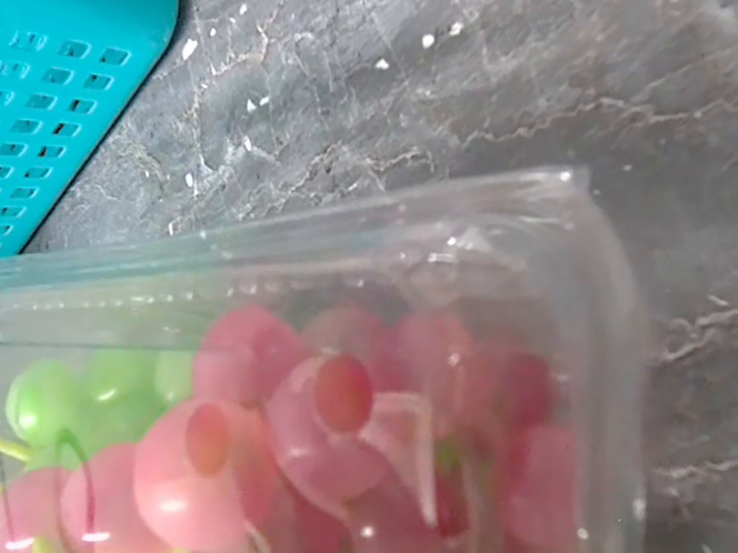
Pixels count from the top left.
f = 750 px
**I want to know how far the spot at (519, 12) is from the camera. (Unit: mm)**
about 159 mm

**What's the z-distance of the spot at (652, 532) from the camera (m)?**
about 0.130 m

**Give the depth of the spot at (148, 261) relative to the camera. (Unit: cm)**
about 23.8 cm

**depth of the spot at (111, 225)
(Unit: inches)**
about 10.1 in

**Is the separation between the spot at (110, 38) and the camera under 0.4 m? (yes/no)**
yes

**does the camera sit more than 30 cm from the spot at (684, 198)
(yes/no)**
no

